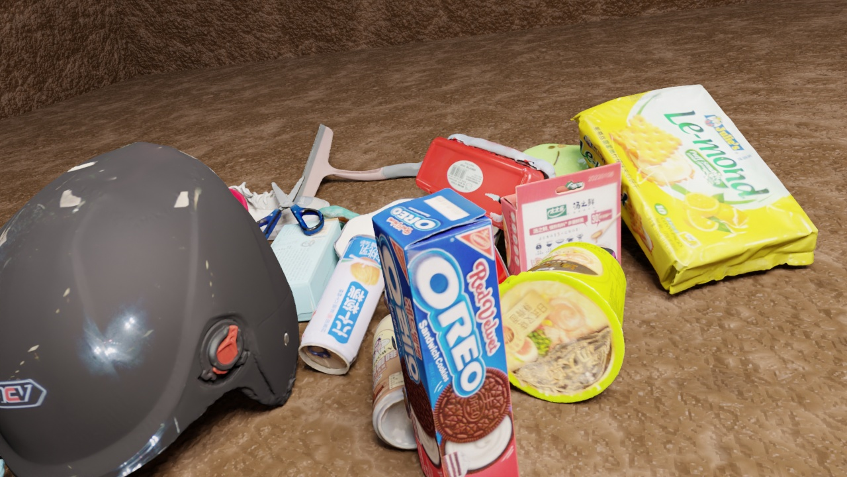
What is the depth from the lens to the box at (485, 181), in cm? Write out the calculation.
Edge pixels: (415, 176), (554, 170)
Real span across the view ~ 16.8 cm
Span in the image = sqrt((554 - 415)**2 + (176 - 170)**2) = 139 px
Focal length ~ 610 px
Distance = focal length * real span / span in the image = 610 * 16.8 / 139 = 73.7 cm
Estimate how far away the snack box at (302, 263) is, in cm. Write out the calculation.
Edge pixels: (298, 224), (298, 321)
Real span across the view ~ 11.4 cm
Span in the image = 321 - 224 = 97 px
Distance = focal length * real span / span in the image = 610 * 11.4 / 97 = 71.7 cm
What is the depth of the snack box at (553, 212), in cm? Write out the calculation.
Edge pixels: (502, 215), (620, 215)
Real span across the view ~ 12.2 cm
Span in the image = 620 - 502 = 118 px
Distance = focal length * real span / span in the image = 610 * 12.2 / 118 = 63.1 cm
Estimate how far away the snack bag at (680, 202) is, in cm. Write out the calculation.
Edge pixels: (573, 118), (812, 261)
Real span across the view ~ 29.4 cm
Span in the image = sqrt((812 - 573)**2 + (261 - 118)**2) = 279 px
Distance = focal length * real span / span in the image = 610 * 29.4 / 279 = 64.3 cm
